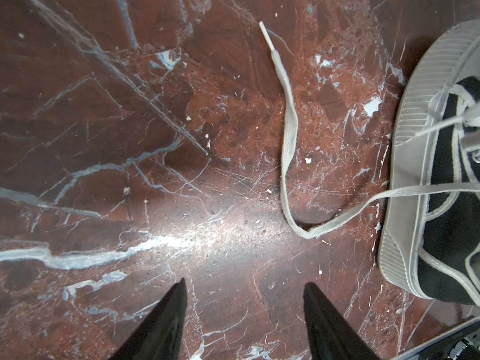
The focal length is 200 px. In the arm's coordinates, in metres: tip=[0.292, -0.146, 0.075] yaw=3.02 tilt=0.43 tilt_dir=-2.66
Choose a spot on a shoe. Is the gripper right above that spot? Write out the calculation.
Shoe: at (452, 210)
Where the gripper would land: (210, 230)
Gap right in the image ~ 0.194 m
Gap up in the image ~ 0.009 m
Image right, in the arm's axes = (cos(yaw), sin(yaw)) = (cos(3.02), sin(3.02)) = (-0.993, 0.121)
Image up, in the arm's axes = (-sin(yaw), cos(yaw)) = (-0.121, -0.993)
Move = gap right * image right + gap up * image up = 0.194 * (-0.993, 0.121) + 0.009 * (-0.121, -0.993) = (-0.194, 0.015) m
New position = tip + move = (0.292, -0.146) + (-0.194, 0.015) = (0.098, -0.131) m
Length of the move = sqrt((-0.194)**2 + 0.015**2) = 0.195 m
Lined up (within 0.02 m)? 0.195 >= 0.02, so no
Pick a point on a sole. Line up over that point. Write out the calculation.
Sole: at (458, 56)
Where the gripper would land: (210, 230)
Gap right in the image ~ 0.197 m
Gap up in the image ~ 0.125 m
Image right, in the arm's axes = (cos(yaw), sin(yaw)) = (cos(3.02), sin(3.02)) = (-0.993, 0.121)
Image up, in the arm's axes = (-sin(yaw), cos(yaw)) = (-0.121, -0.993)
Move = gap right * image right + gap up * image up = 0.197 * (-0.993, 0.121) + 0.125 * (-0.121, -0.993) = (-0.211, -0.100) m
New position = tip + move = (0.292, -0.146) + (-0.211, -0.100) = (0.081, -0.246) m
Length of the move = sqrt((-0.211)**2 + (-0.100)**2) = 0.233 m
Lined up already (within 0.02 m)? 0.233 >= 0.02, so no
